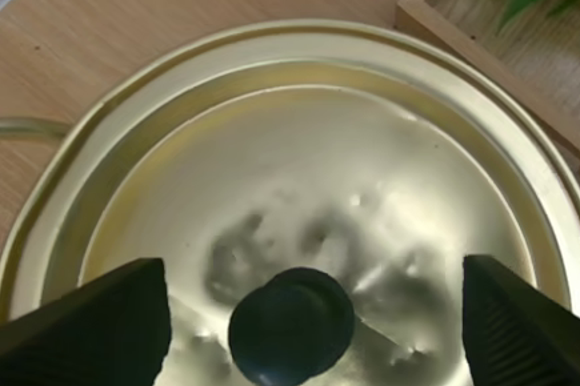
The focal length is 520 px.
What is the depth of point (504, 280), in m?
0.10
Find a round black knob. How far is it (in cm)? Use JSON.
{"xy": [291, 328], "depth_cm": 11.5}
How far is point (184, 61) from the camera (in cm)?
15.3
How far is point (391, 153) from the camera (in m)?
0.15
